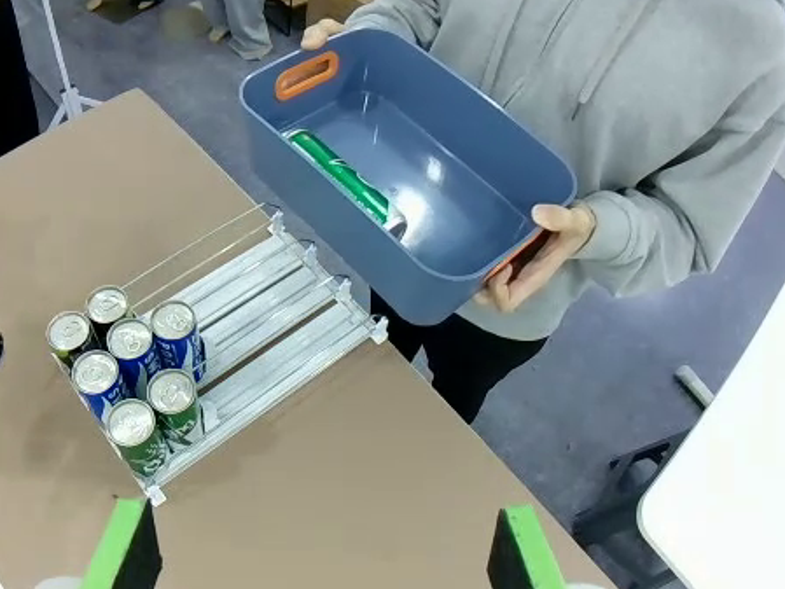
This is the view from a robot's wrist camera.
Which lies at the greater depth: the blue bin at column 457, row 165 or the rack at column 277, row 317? the rack
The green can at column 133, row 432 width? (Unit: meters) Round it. 0.05 m
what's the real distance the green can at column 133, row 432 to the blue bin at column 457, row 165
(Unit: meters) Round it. 0.45 m
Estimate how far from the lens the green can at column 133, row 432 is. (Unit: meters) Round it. 0.62 m
